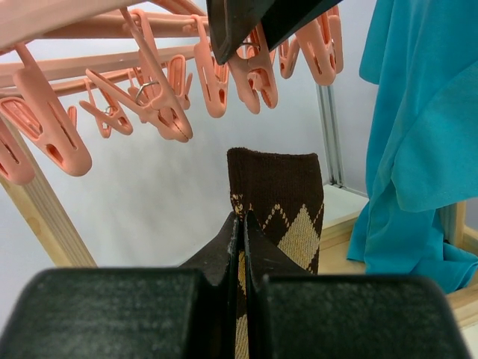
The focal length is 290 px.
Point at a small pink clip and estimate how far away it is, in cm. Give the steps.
Location: (213, 75)
Edge pixels: (202, 23), (223, 114)
Size in pixels = sqrt((223 - 202)^2 + (114 - 23)^2) = 93 px
True size ≈ 6.9 cm
Depth = focal length * true size / size in pixels = 290 * 6.9 / 93 = 21.5 cm
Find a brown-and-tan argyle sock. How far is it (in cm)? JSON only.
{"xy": [279, 186], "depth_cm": 16.6}
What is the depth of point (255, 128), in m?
0.686
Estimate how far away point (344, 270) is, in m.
0.497
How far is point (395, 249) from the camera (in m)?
0.432
